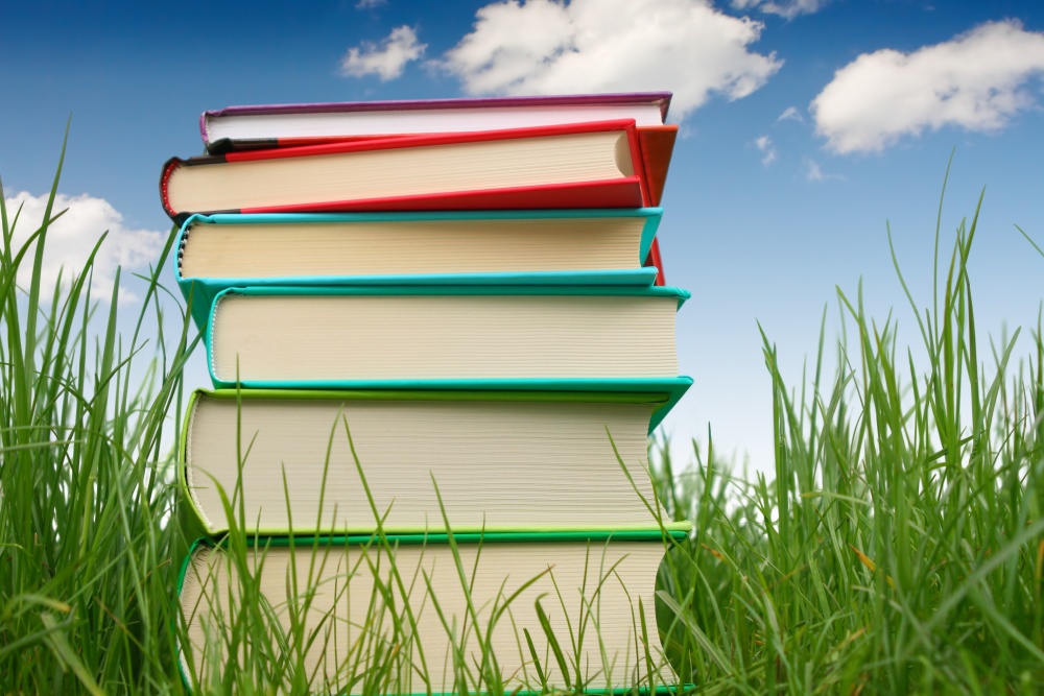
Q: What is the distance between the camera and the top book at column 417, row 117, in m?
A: 0.382
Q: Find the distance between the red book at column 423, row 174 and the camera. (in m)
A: 0.362
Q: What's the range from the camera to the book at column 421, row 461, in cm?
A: 33.4
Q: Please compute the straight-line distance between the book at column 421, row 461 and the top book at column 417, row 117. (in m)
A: 0.117
